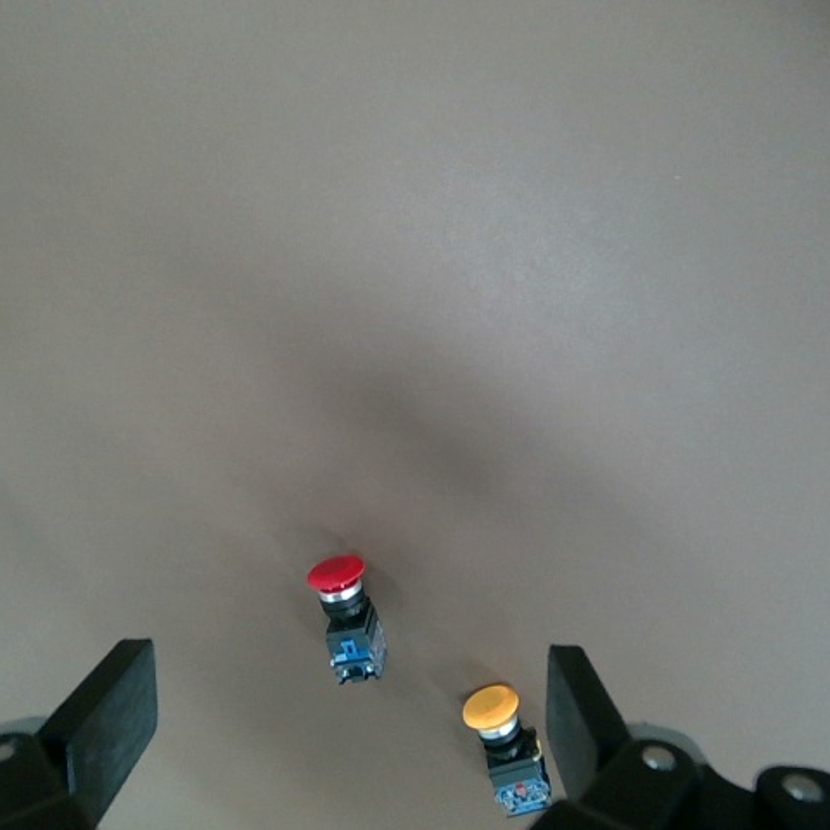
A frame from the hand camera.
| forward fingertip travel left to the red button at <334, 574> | 26.0 cm |
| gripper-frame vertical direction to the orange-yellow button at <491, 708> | down |
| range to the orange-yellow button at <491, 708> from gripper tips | 31.1 cm |
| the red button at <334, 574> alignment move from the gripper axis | 3.0 cm left and 7.2 cm down |
